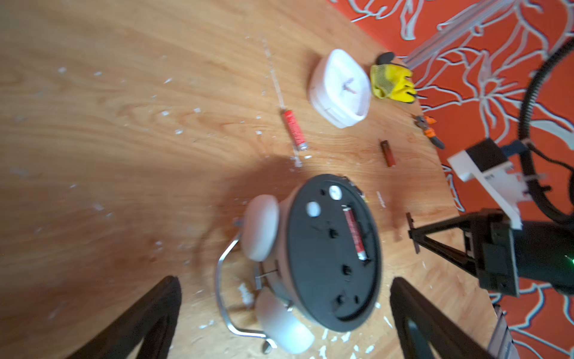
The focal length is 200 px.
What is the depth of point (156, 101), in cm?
17.0
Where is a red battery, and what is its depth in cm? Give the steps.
Location: (296, 131)
Edges: (286, 110), (304, 150)
Span in pixels = √((304 − 286)² + (150 − 110)²) = 44 px
Actual span ≈ 5.0 cm
Distance = focal length × actual span / span in pixels = 200 × 5.0 / 44 = 22.7 cm
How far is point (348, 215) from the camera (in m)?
0.196
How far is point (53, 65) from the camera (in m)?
0.137
